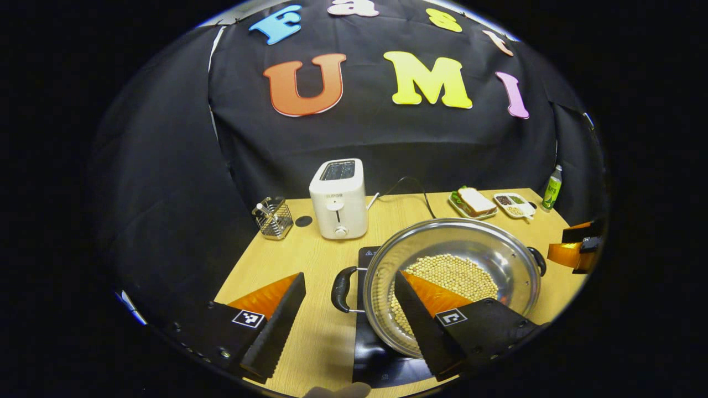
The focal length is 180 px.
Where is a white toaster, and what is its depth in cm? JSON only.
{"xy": [338, 197], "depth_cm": 34.5}
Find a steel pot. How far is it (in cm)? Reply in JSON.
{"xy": [500, 250], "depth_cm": 21.4}
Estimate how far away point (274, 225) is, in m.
0.40
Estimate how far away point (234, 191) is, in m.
0.60
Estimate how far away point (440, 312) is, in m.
0.07
